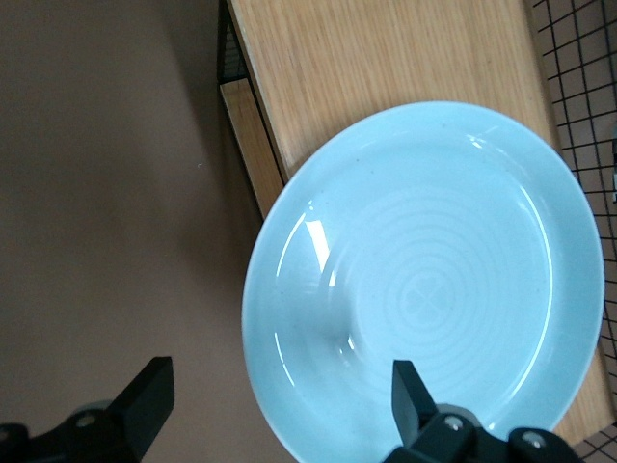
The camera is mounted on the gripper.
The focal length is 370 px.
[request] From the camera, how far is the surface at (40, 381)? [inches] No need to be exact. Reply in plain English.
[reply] Relative to the camera, the surface at (40, 381) sits at a depth of 11 in.
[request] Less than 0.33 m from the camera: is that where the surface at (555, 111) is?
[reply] yep
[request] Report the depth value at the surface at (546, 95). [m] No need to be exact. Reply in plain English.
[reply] The surface at (546, 95) sits 0.20 m from the camera.
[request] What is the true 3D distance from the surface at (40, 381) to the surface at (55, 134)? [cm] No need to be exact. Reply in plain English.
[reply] The vector from the surface at (40, 381) to the surface at (55, 134) has a length of 19 cm.
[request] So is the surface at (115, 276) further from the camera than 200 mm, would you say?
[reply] yep
